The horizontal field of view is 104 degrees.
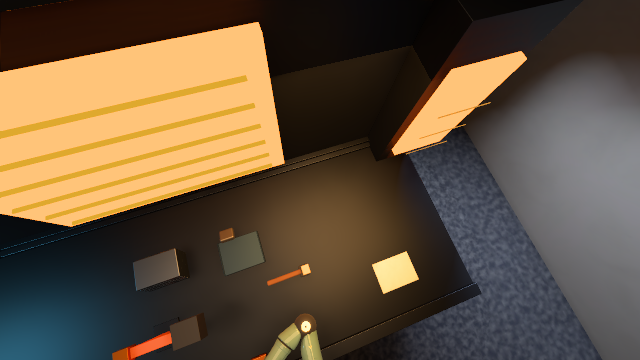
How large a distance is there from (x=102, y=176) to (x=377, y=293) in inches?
53.85

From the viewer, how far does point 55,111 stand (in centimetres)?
64.9

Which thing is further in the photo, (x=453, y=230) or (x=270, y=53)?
(x=453, y=230)

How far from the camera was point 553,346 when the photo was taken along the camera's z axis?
2132 millimetres

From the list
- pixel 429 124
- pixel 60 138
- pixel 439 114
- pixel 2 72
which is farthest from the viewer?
pixel 429 124

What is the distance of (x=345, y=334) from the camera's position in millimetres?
1306

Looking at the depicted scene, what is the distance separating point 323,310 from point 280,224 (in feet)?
1.682

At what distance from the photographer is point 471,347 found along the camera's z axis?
2.090 metres

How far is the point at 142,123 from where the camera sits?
0.789 metres

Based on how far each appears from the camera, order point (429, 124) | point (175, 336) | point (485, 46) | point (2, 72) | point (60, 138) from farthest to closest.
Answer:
1. point (429, 124)
2. point (175, 336)
3. point (485, 46)
4. point (60, 138)
5. point (2, 72)

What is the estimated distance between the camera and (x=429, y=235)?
4.935 feet

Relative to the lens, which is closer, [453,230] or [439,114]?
[439,114]

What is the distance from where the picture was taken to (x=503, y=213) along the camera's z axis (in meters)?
2.496

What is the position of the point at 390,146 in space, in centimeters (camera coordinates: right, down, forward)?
(40.5, -19.2, 145.8)

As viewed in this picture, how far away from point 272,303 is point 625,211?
92.50 inches

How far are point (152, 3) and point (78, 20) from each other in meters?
0.154

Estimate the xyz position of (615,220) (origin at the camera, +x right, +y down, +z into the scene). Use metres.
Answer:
(2.042, 0.280, 1.755)

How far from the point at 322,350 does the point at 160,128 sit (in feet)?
3.979

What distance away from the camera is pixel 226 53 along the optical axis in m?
0.664

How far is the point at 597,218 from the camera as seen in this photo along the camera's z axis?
6.080 feet

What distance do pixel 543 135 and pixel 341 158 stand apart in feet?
5.627

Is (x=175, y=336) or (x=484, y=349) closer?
(x=175, y=336)

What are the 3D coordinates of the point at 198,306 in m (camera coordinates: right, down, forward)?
(-0.624, 0.650, 1.305)
